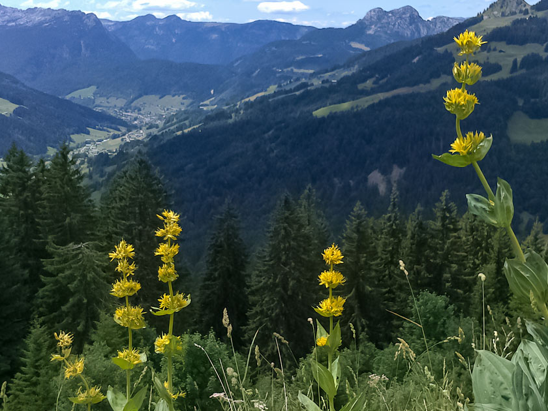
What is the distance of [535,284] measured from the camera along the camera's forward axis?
6.71 feet

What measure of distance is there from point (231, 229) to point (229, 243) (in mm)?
1052

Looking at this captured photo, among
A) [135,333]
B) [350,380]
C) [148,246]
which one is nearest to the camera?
[350,380]

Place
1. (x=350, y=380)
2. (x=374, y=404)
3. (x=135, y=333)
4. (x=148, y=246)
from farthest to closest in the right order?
1. (x=148, y=246)
2. (x=135, y=333)
3. (x=350, y=380)
4. (x=374, y=404)

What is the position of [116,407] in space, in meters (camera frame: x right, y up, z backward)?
(-0.77, -0.99, -2.72)

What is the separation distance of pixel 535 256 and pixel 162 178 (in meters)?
40.7

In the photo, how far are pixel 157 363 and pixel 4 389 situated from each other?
91.4ft

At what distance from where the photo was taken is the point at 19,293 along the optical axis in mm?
34288

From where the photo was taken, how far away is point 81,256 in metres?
29.3

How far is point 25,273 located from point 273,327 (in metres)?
16.1

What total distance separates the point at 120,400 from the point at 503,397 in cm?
194

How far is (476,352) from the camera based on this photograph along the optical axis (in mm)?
2894

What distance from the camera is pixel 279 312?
36.8 m

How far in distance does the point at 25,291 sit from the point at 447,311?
27.1 meters

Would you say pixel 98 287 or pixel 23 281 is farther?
pixel 23 281

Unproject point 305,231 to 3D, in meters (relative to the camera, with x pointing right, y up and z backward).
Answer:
(2.31, -1.90, -38.23)

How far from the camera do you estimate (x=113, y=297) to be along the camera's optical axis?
32.2 metres

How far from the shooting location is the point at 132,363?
287 centimetres

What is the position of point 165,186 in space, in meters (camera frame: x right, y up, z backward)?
(-8.66, 1.51, -43.05)

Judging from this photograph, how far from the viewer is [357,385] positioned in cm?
393

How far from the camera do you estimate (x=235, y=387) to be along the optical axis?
4092mm

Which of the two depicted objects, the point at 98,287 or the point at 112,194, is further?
the point at 112,194
